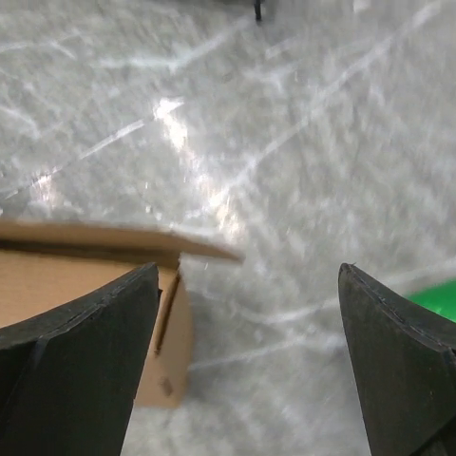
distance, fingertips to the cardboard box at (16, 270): 124 mm.
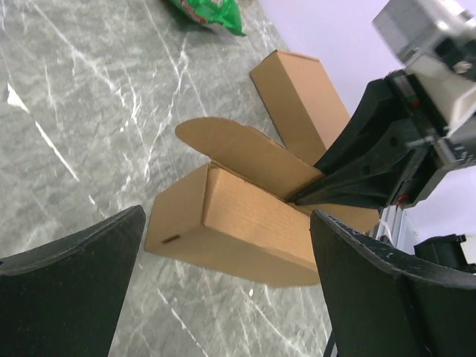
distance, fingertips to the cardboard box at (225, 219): 68 mm.
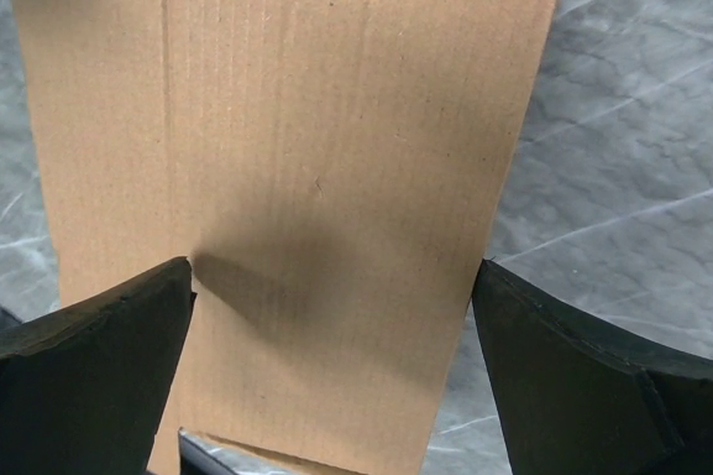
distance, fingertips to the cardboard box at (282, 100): 53 mm.
